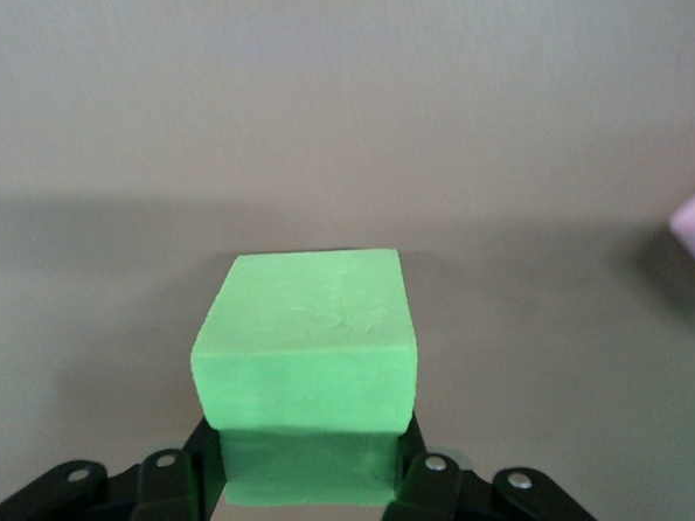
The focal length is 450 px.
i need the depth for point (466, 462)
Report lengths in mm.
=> 224 mm
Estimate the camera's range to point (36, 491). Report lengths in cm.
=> 9.9 cm
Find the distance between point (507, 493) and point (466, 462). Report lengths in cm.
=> 13.2 cm
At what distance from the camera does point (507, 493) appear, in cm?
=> 10.3 cm
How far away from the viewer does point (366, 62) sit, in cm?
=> 16.6 cm
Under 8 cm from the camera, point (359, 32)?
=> no
